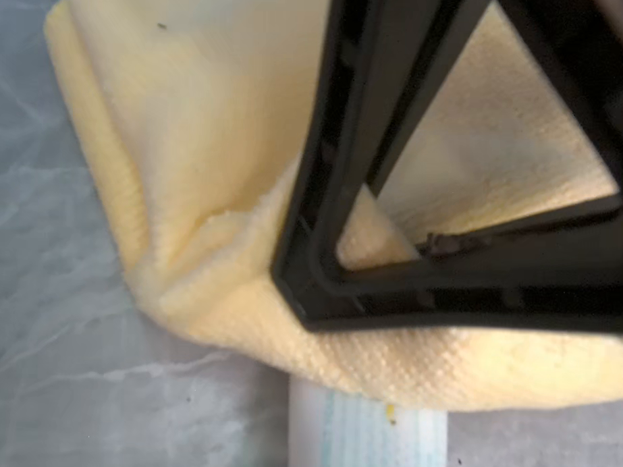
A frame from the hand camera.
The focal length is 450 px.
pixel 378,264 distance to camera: 3in
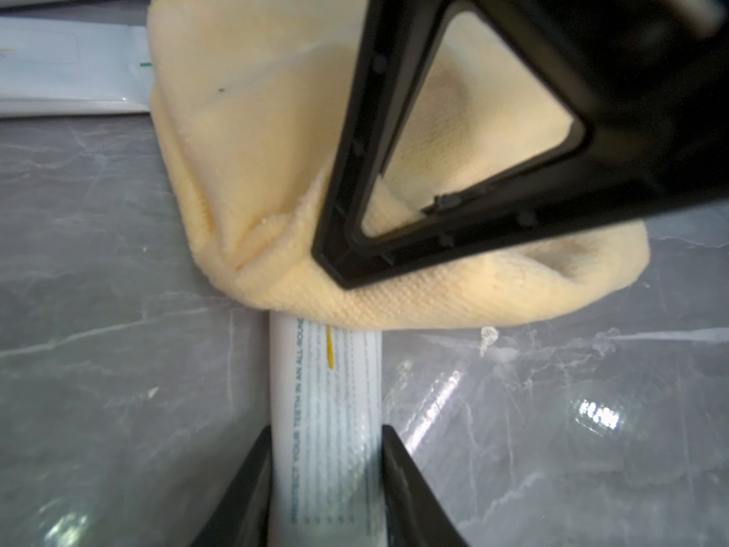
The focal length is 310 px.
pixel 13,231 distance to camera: 4in
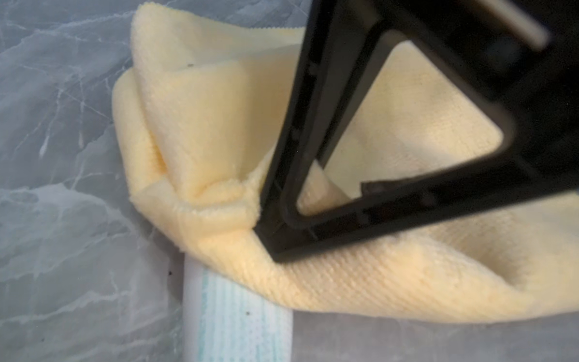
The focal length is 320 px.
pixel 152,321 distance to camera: 4in
